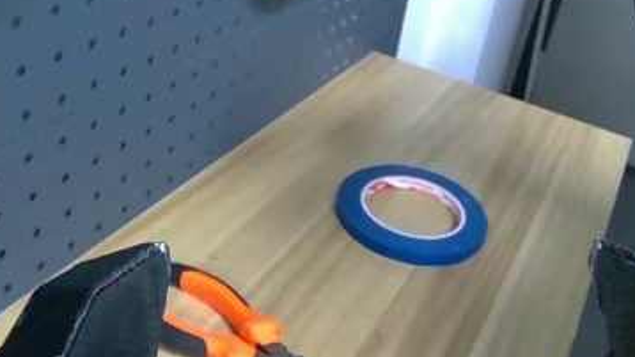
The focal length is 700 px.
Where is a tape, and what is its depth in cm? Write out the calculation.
Pixel: (446, 249)
Edges: (337, 193), (486, 236)
Apparent span = sqrt((486 - 337)**2 + (236 - 193)**2) = 155 px
Physical span ~ 11.1 cm
Distance = focal length * physical span / apparent span = 700 * 11.1 / 155 = 50.1 cm
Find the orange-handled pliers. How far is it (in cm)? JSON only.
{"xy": [252, 352], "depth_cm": 37.2}
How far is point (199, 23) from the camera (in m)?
0.45
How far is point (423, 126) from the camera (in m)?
0.64
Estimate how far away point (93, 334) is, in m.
0.08
